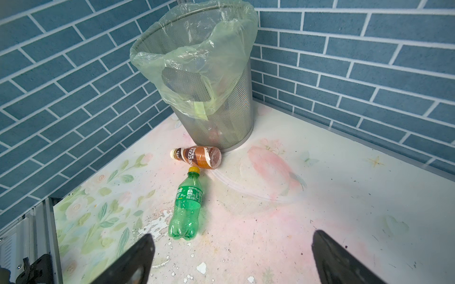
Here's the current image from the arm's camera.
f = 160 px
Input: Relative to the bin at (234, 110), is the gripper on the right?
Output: no
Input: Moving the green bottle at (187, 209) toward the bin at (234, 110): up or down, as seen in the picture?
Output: up
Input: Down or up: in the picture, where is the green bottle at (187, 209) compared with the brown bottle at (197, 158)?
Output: down
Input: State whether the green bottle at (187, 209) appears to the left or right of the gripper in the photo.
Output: left
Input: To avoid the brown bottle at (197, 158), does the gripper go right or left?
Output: right
